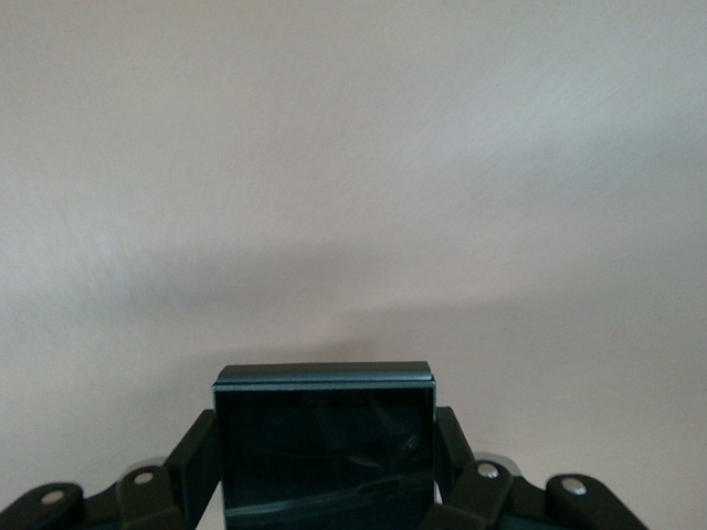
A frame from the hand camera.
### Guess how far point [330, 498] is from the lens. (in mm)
The depth of point [330, 498] is 138 millimetres.

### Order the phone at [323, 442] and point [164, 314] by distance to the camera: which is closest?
Weighing the phone at [323, 442] against point [164, 314] for camera distance, the nearer is the phone at [323, 442].

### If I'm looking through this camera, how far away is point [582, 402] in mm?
Along the camera's viewing axis, point [582, 402] is 225 millimetres out.

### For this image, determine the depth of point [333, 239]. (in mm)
In this image, the depth of point [333, 239] is roughly 215 millimetres.

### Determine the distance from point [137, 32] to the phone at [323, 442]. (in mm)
In the real scene, point [137, 32] and the phone at [323, 442] are separated by 205 millimetres, point to point.

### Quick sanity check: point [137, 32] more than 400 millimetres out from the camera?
No.

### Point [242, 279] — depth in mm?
The distance between the lens and point [242, 279] is 218 millimetres.

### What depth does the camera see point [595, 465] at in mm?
From the look of it, point [595, 465] is 230 millimetres from the camera.

